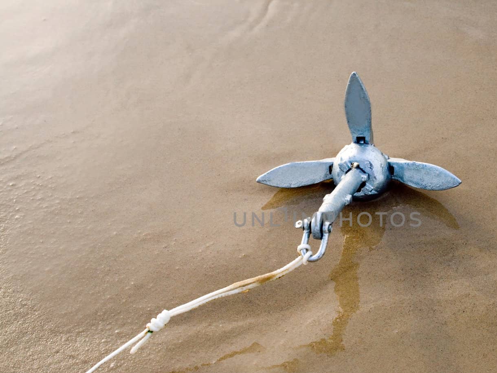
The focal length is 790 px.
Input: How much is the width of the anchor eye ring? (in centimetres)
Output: approx. 3.0 centimeters
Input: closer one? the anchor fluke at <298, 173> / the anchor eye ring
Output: the anchor eye ring
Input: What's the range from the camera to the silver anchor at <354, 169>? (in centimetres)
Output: approx. 92.8 centimeters
